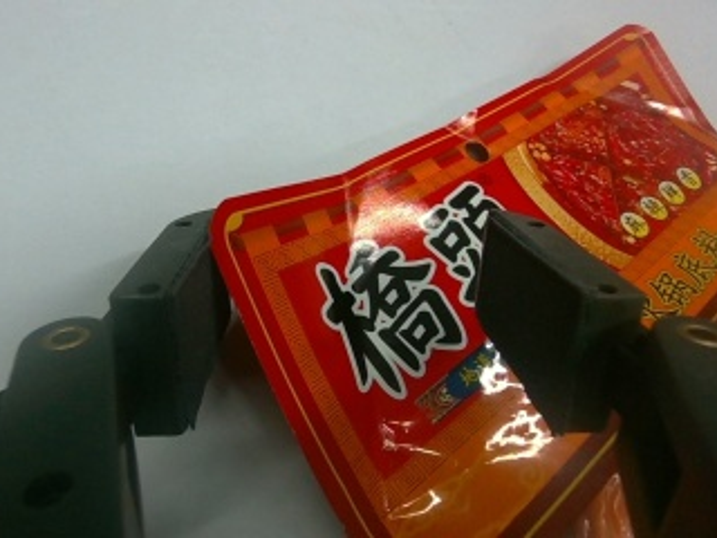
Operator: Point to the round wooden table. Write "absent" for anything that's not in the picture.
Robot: absent
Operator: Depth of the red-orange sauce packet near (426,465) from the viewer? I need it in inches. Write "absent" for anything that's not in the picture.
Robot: 3.8
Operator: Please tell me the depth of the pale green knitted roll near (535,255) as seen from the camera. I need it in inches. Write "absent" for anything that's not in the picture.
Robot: absent
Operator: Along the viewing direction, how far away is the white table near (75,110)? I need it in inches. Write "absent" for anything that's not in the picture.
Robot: 4.8
